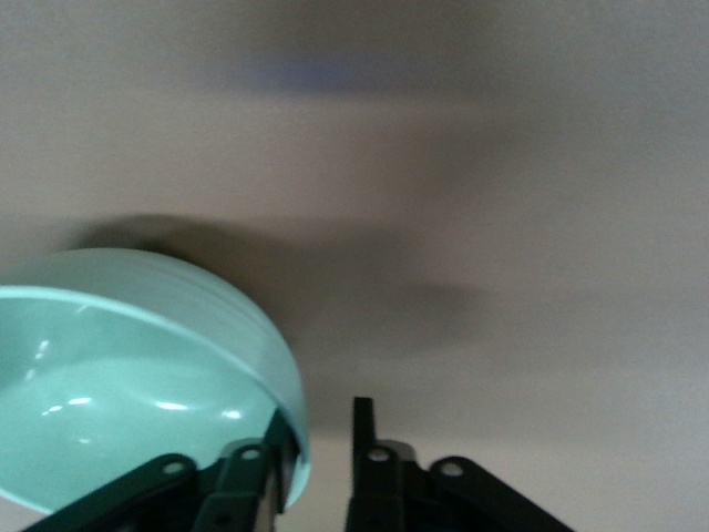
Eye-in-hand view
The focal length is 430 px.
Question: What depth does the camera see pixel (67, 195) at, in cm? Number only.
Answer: 15.4

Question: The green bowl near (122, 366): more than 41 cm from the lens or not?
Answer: No

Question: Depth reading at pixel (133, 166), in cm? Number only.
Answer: 14.6

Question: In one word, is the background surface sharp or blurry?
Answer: Blurry

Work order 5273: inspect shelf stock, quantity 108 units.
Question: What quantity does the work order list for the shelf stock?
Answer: The work order lists a quantity of 108 units.

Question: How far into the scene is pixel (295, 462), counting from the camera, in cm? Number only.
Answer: 14.5

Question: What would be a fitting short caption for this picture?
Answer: Gripper at a mint-green bowl

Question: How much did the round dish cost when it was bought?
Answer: The photo can't tell me what the dish cost.

